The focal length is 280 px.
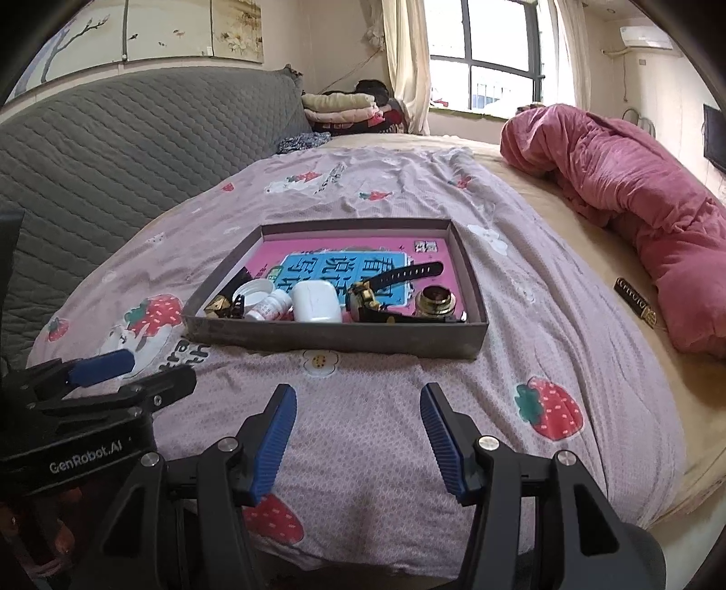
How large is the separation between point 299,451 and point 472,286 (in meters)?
0.220

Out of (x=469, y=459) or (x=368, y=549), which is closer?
(x=469, y=459)

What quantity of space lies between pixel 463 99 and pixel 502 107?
52.4 cm

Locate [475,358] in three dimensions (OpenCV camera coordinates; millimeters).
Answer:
(101, 36, 229)

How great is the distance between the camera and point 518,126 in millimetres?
706

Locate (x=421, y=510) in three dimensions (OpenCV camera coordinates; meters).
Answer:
(0.040, 0.126, 0.148)

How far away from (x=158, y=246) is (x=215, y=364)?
392 millimetres

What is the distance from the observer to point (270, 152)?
3.885ft

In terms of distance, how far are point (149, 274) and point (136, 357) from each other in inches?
7.97

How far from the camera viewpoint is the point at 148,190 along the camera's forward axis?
582 millimetres

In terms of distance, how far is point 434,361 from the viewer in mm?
233

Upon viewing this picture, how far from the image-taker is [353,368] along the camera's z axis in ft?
0.778

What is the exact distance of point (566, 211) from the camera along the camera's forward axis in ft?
1.781

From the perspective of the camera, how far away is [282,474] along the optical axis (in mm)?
169

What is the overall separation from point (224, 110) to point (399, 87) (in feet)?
6.208

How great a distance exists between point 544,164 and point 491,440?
0.976 m

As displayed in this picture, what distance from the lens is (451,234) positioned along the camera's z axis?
36.5cm

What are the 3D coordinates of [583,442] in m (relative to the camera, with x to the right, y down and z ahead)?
(0.184, 0.103, 0.157)

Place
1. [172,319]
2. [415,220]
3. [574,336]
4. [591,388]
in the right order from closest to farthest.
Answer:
[591,388]
[574,336]
[172,319]
[415,220]

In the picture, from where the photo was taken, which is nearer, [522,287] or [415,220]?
[522,287]

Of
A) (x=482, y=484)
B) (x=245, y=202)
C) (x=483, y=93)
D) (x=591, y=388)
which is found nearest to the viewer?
(x=482, y=484)

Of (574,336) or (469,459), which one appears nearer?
(469,459)

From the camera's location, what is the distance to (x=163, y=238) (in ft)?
1.565
